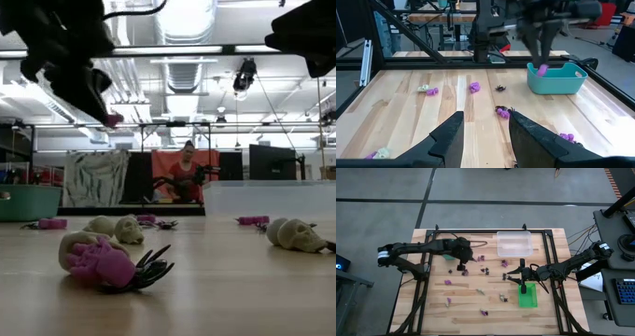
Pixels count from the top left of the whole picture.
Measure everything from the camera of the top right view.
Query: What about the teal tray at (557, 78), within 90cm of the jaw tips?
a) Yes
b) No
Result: a) Yes
